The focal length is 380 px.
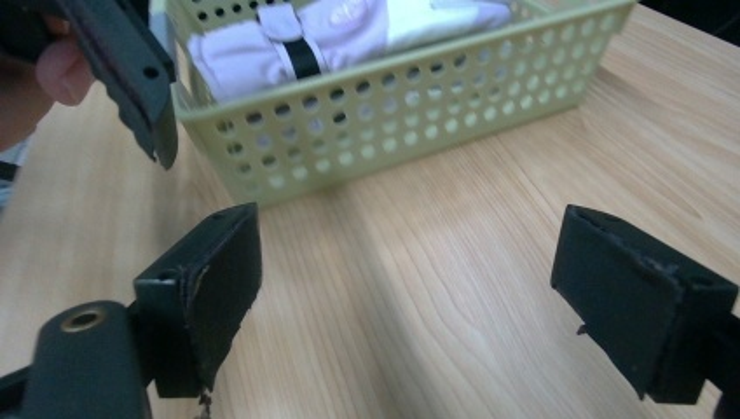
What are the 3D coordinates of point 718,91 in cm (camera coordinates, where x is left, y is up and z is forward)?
(-27.1, 9.1, 29.4)

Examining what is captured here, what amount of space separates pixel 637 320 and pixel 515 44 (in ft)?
0.651

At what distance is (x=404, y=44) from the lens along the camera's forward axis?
0.254m

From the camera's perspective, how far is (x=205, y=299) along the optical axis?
0.208 ft

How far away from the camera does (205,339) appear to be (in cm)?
6.4

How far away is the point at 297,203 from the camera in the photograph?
0.248 meters

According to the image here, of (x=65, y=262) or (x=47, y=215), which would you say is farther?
(x=47, y=215)

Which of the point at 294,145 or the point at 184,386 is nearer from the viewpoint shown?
the point at 184,386

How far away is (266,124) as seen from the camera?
197 millimetres

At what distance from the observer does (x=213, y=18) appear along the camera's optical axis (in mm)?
331

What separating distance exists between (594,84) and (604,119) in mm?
47

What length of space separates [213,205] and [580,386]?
0.753 ft

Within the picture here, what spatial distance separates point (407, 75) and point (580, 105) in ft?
0.544

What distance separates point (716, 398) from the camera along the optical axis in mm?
161

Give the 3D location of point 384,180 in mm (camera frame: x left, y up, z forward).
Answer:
(-10, 19, 256)

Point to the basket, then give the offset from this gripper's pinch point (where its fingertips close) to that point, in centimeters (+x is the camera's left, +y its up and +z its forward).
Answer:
(411, 112), offset (-1.7, 6.5, 11.9)

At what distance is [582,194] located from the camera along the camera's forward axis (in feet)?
0.775

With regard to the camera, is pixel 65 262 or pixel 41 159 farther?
pixel 41 159
